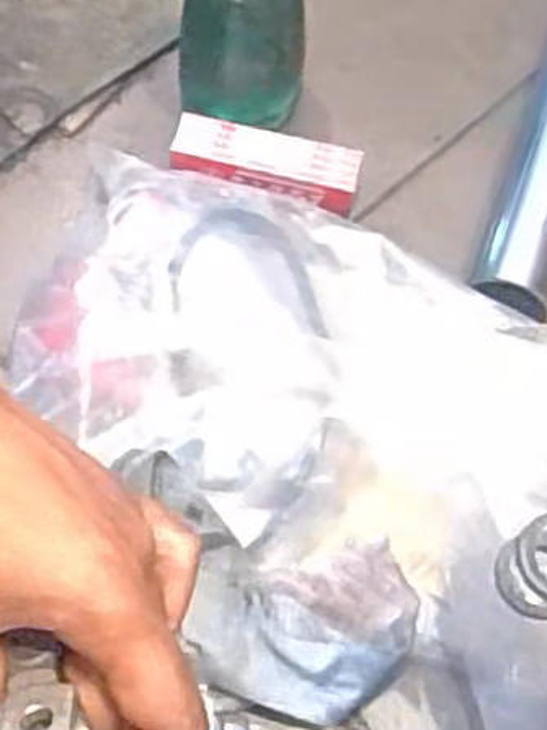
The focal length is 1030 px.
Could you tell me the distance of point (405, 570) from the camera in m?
0.422

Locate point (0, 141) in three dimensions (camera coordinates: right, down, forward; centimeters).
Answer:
(-14.0, -11.5, 52.5)

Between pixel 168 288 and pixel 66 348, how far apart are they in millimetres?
50

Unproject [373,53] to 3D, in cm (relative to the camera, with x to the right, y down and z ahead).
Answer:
(5.5, -17.5, 58.8)

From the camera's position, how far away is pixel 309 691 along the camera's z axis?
394 mm

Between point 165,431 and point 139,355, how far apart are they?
33 millimetres

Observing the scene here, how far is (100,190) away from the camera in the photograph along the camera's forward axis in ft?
1.625

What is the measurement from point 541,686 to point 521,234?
0.740ft

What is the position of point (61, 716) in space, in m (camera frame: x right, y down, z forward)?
(-0.051, 0.084, 0.239)

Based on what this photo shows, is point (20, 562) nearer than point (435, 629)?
Yes

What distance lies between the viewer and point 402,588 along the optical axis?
41.7 cm

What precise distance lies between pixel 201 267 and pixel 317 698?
181 mm

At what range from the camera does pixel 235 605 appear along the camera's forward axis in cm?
38.7

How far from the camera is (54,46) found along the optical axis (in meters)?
0.557

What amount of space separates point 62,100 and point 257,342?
0.211 meters

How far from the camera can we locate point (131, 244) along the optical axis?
0.451 metres

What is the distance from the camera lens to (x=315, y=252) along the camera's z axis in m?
0.480

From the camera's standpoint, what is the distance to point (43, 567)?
0.228 m

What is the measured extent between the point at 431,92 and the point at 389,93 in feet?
0.075
